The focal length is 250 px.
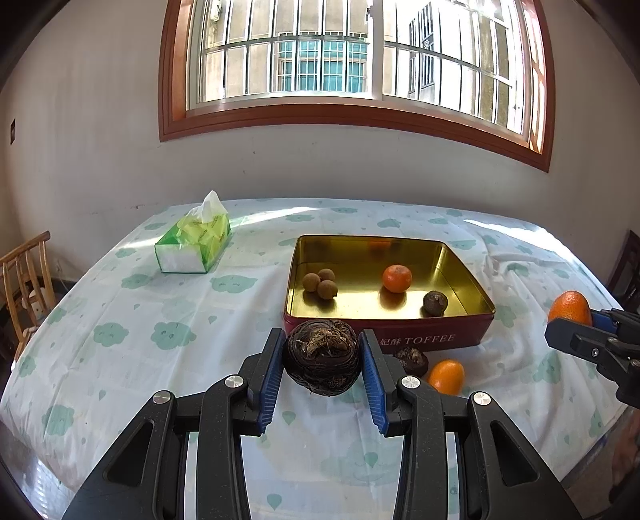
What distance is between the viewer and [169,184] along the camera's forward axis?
75.8cm

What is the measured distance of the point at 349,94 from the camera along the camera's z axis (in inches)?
27.08

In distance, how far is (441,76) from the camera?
27.12 inches

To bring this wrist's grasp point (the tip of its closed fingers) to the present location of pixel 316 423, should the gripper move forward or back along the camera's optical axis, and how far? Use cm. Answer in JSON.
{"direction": "forward", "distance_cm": 4.9}

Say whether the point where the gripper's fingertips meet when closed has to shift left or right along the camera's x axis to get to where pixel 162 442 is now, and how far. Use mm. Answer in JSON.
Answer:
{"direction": "left", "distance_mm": 44}

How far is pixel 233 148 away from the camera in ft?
2.30

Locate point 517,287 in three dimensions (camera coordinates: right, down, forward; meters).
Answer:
(0.353, 0.029, 0.342)

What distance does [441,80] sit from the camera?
701 mm

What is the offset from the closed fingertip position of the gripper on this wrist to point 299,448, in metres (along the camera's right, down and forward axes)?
(-0.018, 0.106, 0.028)

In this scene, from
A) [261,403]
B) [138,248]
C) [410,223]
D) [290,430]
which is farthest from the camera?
[410,223]

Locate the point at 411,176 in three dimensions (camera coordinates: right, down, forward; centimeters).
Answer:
(29.6, -31.3, 73.6)

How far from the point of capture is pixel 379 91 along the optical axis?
66.8cm

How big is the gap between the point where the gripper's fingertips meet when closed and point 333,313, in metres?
0.17

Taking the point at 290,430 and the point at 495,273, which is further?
the point at 495,273

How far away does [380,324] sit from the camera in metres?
0.22

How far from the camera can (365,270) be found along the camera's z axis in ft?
1.24

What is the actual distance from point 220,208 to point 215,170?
1.450 ft

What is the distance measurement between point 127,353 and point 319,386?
25.9 centimetres

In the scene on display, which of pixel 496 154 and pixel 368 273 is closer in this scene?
pixel 368 273

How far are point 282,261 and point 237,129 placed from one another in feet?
1.84

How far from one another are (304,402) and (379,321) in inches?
3.95

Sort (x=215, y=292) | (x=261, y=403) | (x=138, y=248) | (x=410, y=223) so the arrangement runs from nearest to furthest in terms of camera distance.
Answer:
(x=261, y=403), (x=215, y=292), (x=138, y=248), (x=410, y=223)

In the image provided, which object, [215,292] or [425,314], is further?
[215,292]

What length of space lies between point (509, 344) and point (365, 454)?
0.23 m

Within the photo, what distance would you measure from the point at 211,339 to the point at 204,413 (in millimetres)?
212

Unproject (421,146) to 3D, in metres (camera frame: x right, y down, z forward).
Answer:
(0.322, -0.405, 0.680)

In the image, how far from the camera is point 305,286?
12.60 inches
